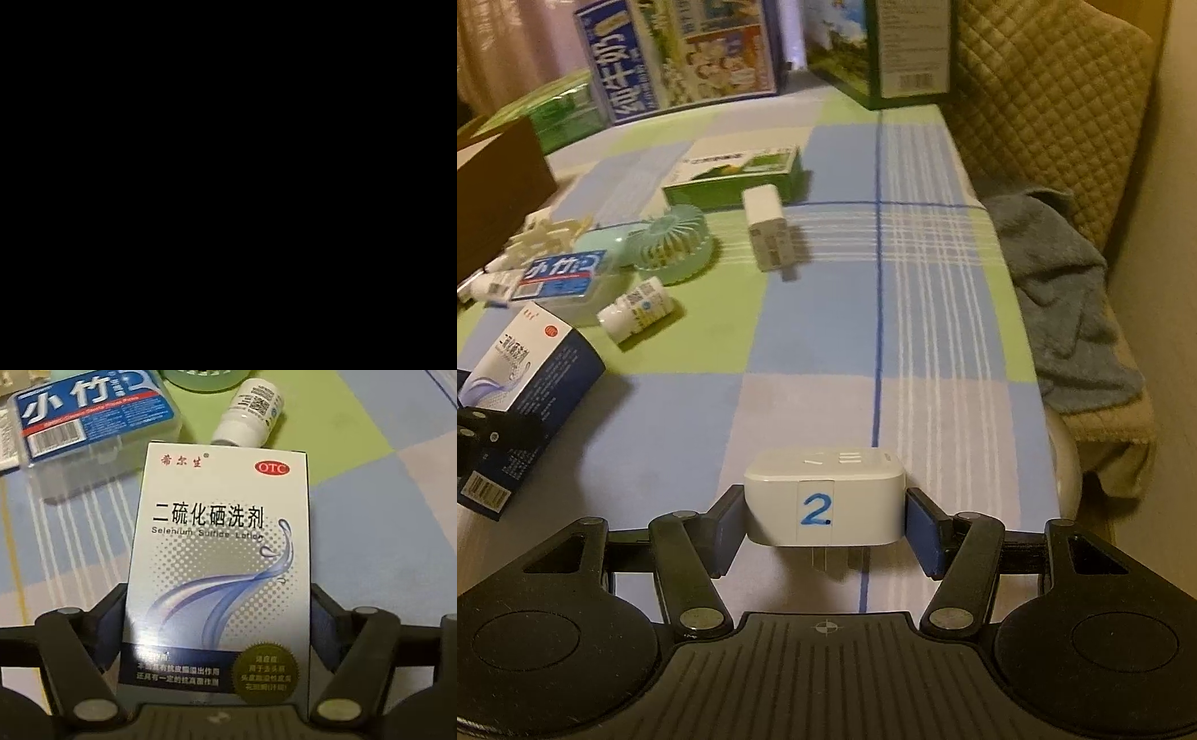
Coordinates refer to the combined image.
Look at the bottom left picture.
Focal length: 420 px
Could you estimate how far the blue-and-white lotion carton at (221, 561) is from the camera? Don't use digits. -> Fourteen centimetres.
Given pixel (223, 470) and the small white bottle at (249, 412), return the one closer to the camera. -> Pixel (223, 470).
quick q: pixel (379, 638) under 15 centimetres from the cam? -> Yes.
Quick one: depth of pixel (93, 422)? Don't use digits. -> Eighteen centimetres.
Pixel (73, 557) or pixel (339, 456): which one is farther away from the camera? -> Pixel (339, 456).
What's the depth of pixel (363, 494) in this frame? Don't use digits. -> Twenty-two centimetres.
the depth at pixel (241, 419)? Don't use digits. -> Twenty centimetres.
